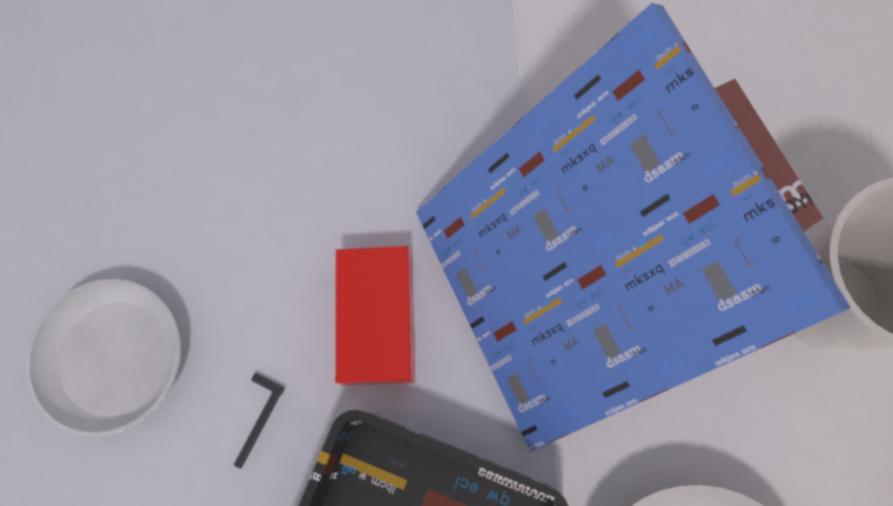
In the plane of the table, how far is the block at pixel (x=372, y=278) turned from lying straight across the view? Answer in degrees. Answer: 88
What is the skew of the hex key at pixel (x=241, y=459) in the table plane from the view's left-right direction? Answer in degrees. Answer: 64
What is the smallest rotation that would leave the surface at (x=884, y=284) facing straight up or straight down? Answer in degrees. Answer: 83
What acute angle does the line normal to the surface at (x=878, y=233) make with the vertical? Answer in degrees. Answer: 83
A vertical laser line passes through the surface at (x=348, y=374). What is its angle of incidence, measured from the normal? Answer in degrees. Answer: 0
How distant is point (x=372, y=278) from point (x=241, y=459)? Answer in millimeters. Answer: 110
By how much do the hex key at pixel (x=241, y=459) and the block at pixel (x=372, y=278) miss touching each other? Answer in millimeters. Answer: 29
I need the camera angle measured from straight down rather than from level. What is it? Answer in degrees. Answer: 15
